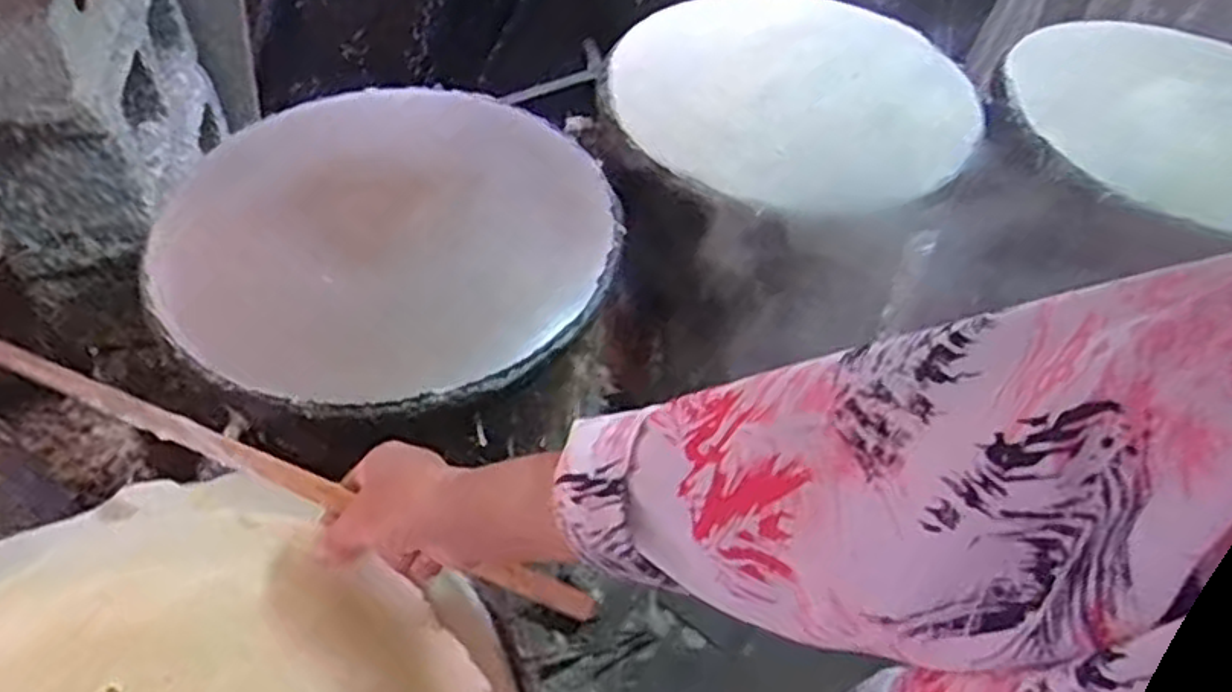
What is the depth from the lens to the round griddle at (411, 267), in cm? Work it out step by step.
Edge pixels: (140, 270), (622, 224)
Physical size across the view ≈ 41.4 cm
Size in pixels = √((622 - 140)² + (270 - 224)²) = 484 px
Focal length ≈ 890 px
Distance from the camera = focal length × physical size / size in pixels = 890 × 41.4 / 484 = 76.1 cm
